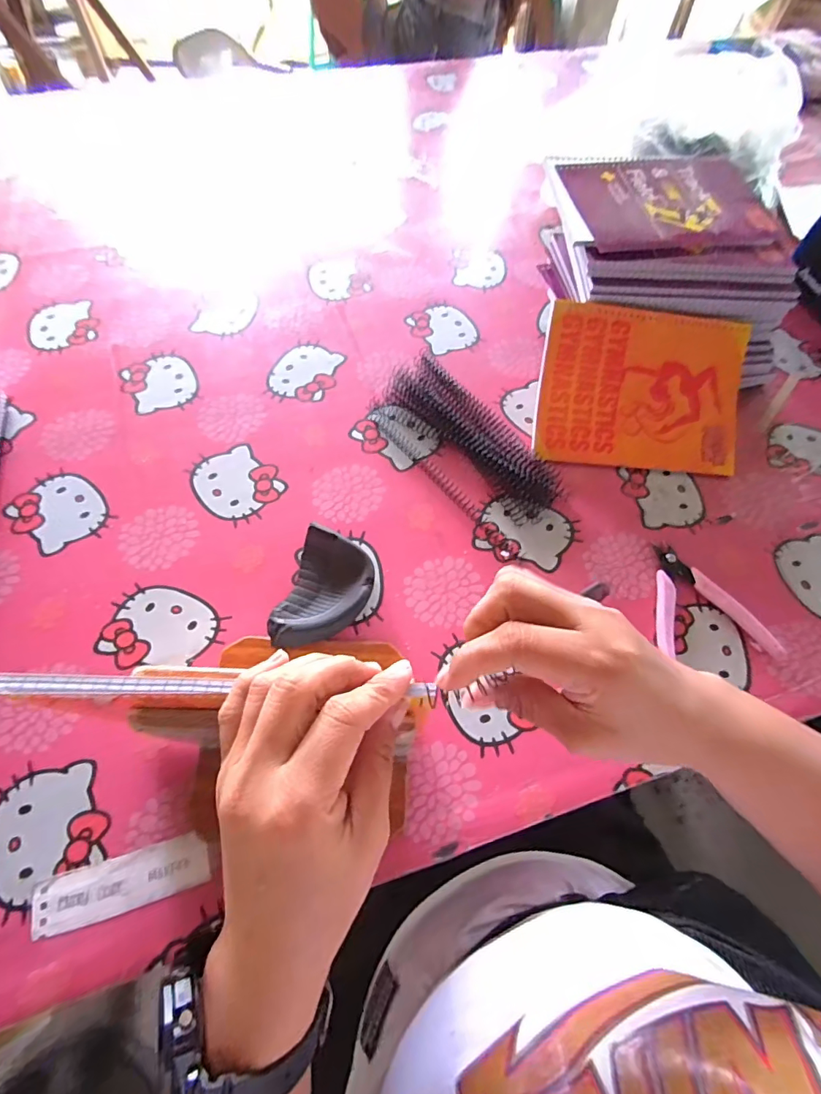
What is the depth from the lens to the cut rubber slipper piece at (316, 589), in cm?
37.4
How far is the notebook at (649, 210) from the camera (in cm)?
47.4
